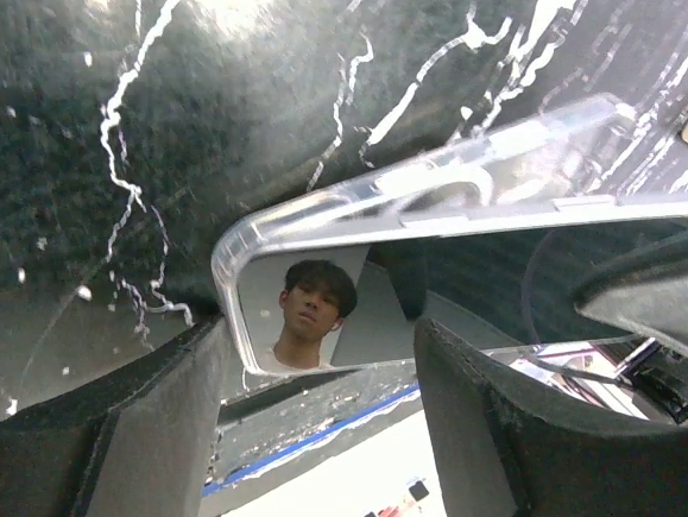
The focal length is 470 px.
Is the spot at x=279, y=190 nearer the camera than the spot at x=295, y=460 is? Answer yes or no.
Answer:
yes
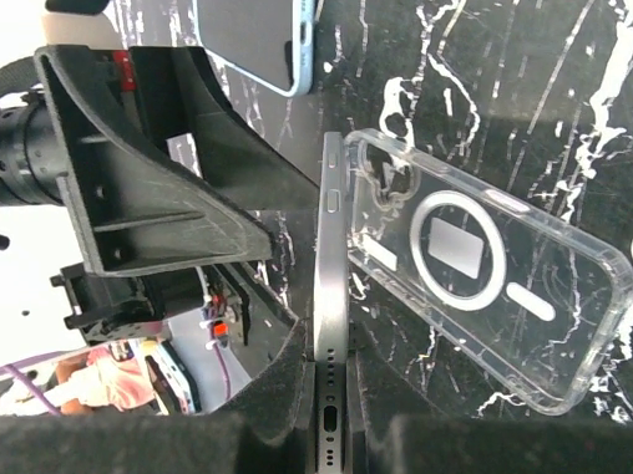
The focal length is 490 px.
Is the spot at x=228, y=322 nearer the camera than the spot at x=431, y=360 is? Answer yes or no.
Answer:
no
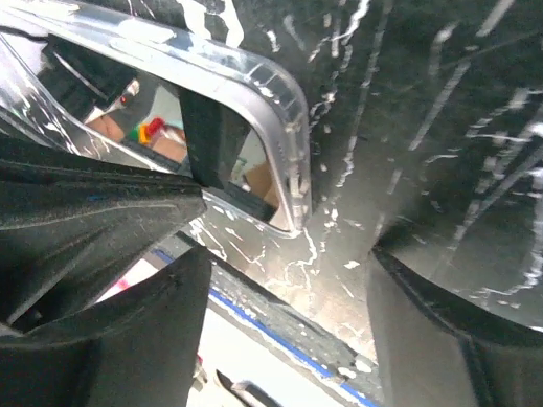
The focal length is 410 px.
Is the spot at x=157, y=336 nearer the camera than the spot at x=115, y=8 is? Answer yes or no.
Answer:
yes
